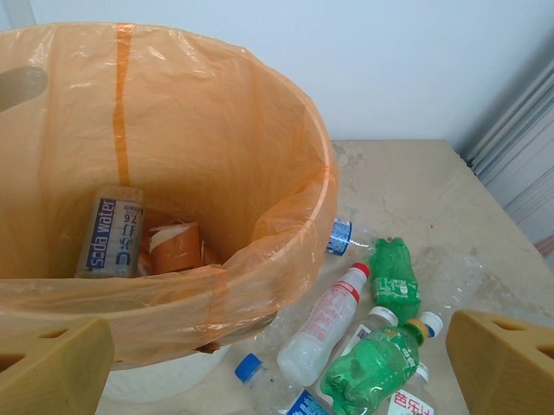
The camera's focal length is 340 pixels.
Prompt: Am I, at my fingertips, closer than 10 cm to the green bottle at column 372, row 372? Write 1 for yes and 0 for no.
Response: 0

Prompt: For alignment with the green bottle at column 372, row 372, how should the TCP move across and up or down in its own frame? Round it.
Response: Right: 10 cm and down: 24 cm.

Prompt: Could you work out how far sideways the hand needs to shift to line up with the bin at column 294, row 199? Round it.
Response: Right: 1 cm.

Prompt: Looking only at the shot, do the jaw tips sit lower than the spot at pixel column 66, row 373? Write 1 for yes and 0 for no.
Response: 0.

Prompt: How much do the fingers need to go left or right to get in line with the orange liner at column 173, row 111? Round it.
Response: Left: 11 cm.

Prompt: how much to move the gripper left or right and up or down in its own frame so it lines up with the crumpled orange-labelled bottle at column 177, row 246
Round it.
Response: Left: 11 cm and down: 13 cm.

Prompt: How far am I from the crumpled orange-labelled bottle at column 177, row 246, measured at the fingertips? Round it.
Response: 30 cm.

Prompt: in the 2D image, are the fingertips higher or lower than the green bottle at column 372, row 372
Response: Higher.

